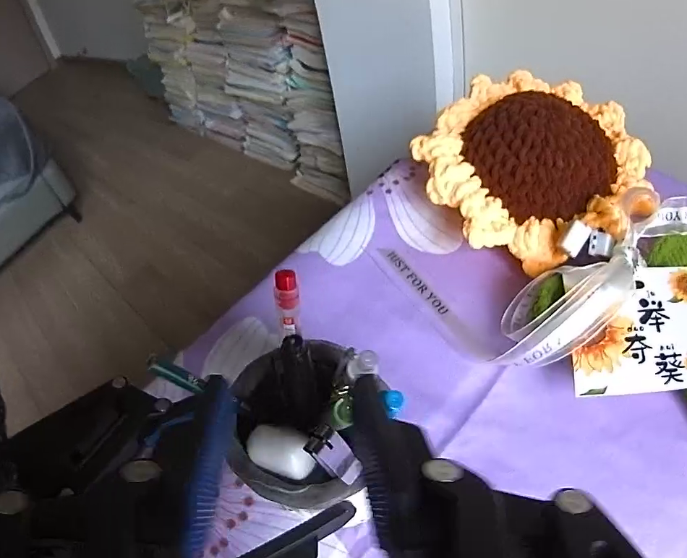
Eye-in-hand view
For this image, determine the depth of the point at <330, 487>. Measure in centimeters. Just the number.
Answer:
14.9
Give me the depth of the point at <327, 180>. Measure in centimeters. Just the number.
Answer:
114.2
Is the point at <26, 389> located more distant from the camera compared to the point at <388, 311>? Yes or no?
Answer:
Yes.
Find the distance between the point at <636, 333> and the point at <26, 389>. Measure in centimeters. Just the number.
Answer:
120.1
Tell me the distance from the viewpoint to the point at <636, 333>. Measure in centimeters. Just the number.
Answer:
24.0
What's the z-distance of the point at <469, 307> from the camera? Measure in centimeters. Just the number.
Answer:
30.6
